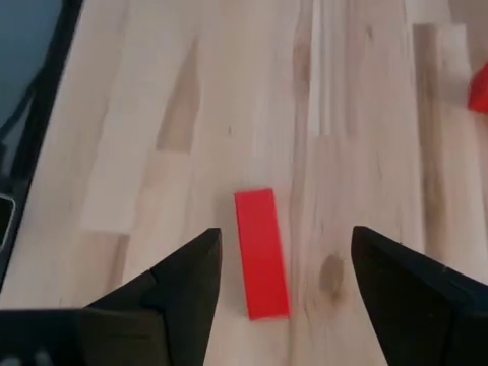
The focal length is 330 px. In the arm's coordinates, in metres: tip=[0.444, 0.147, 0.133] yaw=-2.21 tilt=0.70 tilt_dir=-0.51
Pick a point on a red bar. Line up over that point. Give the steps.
Red bar: at (261, 252)
Spot straight below the gripper: (293, 270)
Error right in the picture ≈ -0.022 m
Error up in the picture ≈ 0.011 m
Picture right, in the arm's axes = (cos(yaw), sin(yaw)) = (cos(-2.21), sin(-2.21)) = (-0.597, -0.803)
Picture up, in the arm's axes = (-sin(yaw), cos(yaw)) = (0.803, -0.597)
Move = error right × picture right + error up × picture up = -0.022 × (-0.597, -0.803) + 0.011 × (0.803, -0.597) = (0.022, 0.011) m
New position = tip + move = (0.444, 0.147) + (0.022, 0.011) = (0.466, 0.158) m
Length of the move = √(0.022² + 0.011²) = 0.025 m
Lined up to begin with (within 0.02 m)? 0.025 ≥ 0.02, so no
